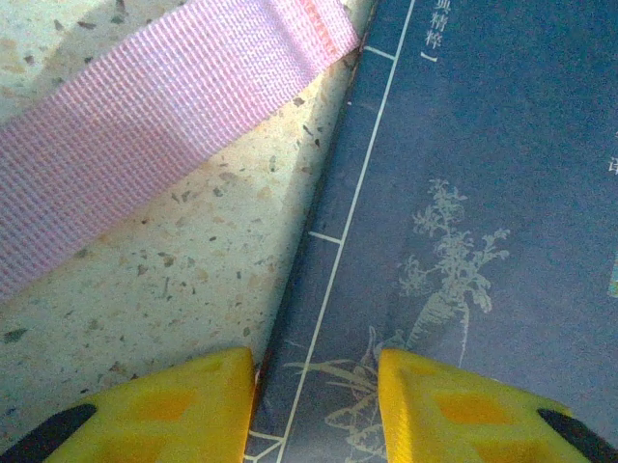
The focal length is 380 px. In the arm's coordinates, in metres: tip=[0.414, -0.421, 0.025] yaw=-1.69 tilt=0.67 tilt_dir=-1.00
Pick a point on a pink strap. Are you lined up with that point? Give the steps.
Pink strap: pixel (200, 76)
Going straight down, the gripper lands at: (314, 368)
Gap right in the image ~ -0.027 m
Gap up in the image ~ 0.066 m
Image right, in the arm's axes = (cos(yaw), sin(yaw)) = (cos(-1.69), sin(-1.69)) = (-0.119, -0.993)
Image up, in the arm's axes = (-sin(yaw), cos(yaw)) = (0.993, -0.119)
Move = gap right * image right + gap up * image up = -0.027 * (-0.119, -0.993) + 0.066 * (0.993, -0.119) = (0.069, 0.019) m
Goal = tip + move = (0.414, -0.421) + (0.069, 0.019) = (0.483, -0.402) m
Distance to move = sqrt(0.069**2 + 0.019**2) = 0.072 m
Lined up (within 0.02 m)? 0.072 >= 0.02, so no
